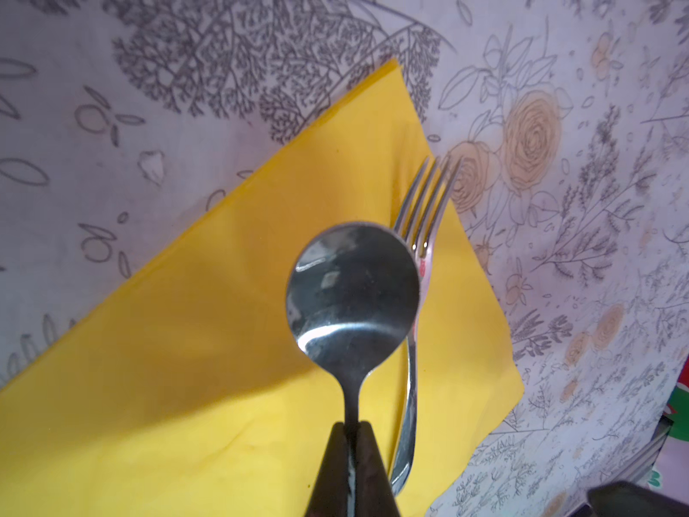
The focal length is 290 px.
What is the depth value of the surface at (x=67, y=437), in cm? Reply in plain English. From the viewpoint of this photo, the surface at (x=67, y=437) is 8cm away.
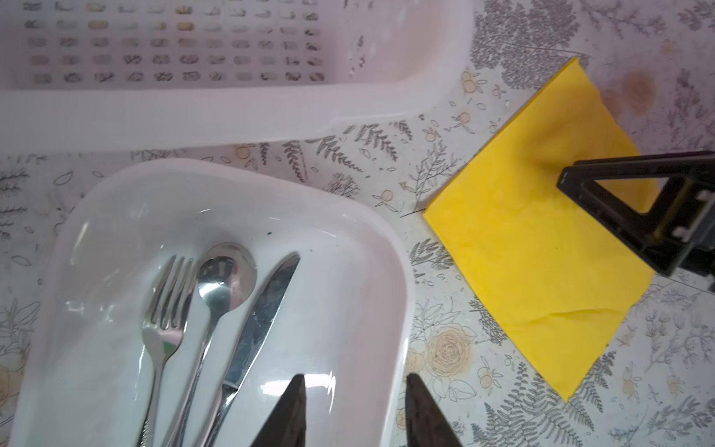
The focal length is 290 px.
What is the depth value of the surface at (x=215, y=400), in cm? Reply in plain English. From the viewpoint of this photo, the surface at (x=215, y=400) is 19cm away.
